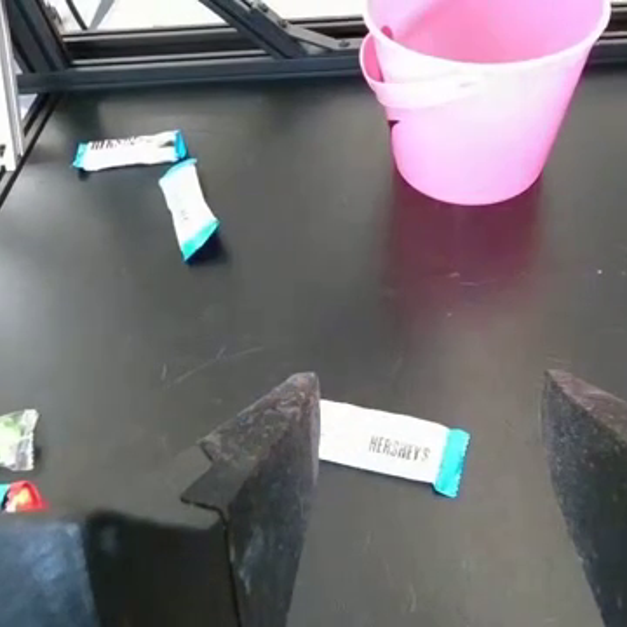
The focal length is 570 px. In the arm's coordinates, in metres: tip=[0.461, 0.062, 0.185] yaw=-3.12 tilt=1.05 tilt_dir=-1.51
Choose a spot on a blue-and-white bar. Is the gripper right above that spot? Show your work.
Blue-and-white bar: pixel (394, 455)
Spot straight below the gripper: (424, 613)
Offset right in the image: about -0.010 m
Offset up in the image: about 0.070 m
Image right, in the arm's axes = (cos(yaw), sin(yaw)) = (cos(-3.12), sin(-3.12)) = (-1.000, -0.022)
Image up, in the arm's axes = (-sin(yaw), cos(yaw)) = (0.022, -1.000)
Move = offset right * image right + offset up * image up = -0.010 * (-1.000, -0.022) + 0.070 * (0.022, -1.000) = (0.012, -0.070) m
Goal = tip + move = (0.461, 0.062) + (0.012, -0.070) = (0.473, -0.008) m
Length of the move = sqrt(0.012^2 + (-0.070)^2) = 0.071 m
Lined up (within 0.02 m)? 0.071 >= 0.02, so no
